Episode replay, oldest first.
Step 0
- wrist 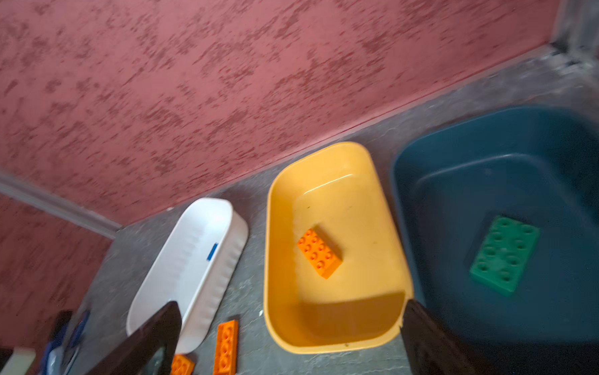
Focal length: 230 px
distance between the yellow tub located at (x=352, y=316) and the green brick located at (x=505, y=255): 0.162 m
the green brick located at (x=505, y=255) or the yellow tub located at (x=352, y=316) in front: the green brick
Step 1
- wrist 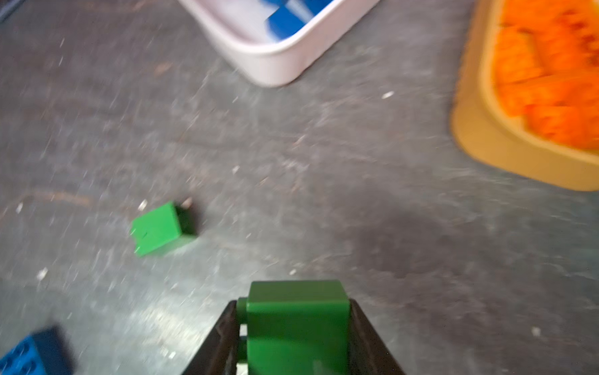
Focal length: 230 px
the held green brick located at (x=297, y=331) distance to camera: 0.083 m
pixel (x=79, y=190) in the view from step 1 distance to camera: 0.238 m
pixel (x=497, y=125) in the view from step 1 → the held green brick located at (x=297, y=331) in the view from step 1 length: 0.201 m
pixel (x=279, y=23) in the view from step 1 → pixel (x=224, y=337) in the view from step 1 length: 0.294 m
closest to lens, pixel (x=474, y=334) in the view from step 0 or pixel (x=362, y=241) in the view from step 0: pixel (x=474, y=334) in the view from step 0
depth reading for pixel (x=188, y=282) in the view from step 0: 0.445 m
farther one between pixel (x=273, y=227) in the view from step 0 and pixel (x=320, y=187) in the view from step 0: pixel (x=320, y=187) in the view from step 0
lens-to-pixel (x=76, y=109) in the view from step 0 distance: 0.424 m
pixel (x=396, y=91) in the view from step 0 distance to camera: 0.416 m
